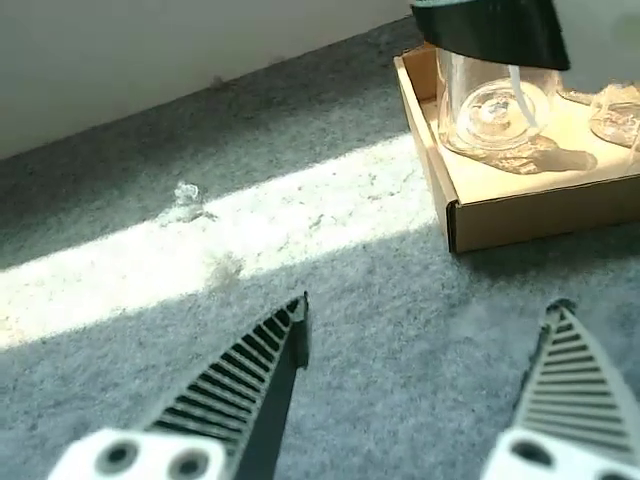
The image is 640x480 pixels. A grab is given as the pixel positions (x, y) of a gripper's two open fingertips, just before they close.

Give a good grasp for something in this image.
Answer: [[157, 218], [224, 189]]

